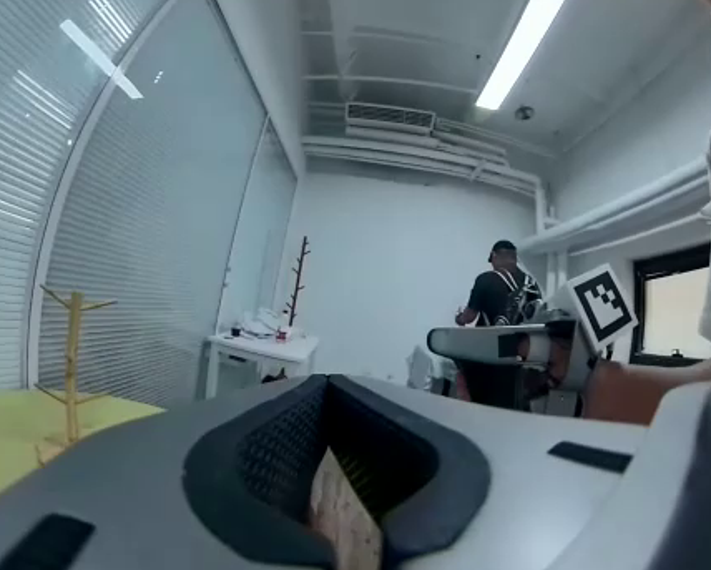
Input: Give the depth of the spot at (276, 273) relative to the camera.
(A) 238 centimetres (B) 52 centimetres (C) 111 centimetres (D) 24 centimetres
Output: (A)
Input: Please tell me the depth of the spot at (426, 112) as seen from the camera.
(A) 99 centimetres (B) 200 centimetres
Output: (B)
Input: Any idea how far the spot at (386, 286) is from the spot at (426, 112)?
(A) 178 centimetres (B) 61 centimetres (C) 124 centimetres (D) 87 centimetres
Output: (A)
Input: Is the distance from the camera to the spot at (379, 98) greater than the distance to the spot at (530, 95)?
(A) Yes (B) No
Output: (A)
